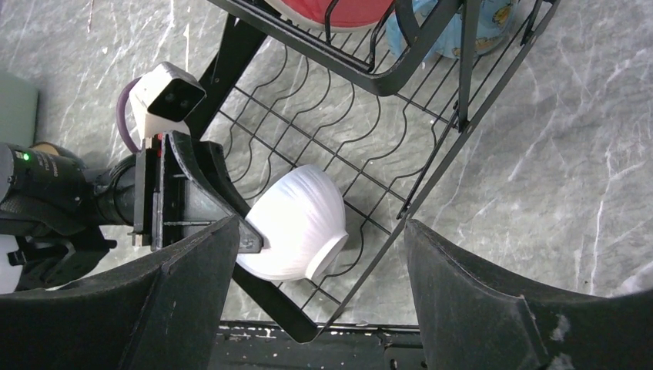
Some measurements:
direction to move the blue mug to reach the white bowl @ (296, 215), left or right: left
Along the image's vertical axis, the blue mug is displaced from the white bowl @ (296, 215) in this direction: up.
